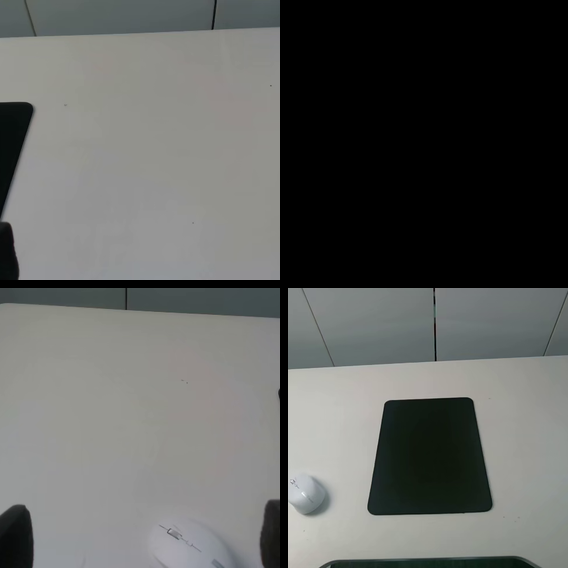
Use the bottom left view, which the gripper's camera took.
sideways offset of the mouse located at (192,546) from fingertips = right: 5.5 cm
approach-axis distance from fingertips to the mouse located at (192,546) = 17.5 cm
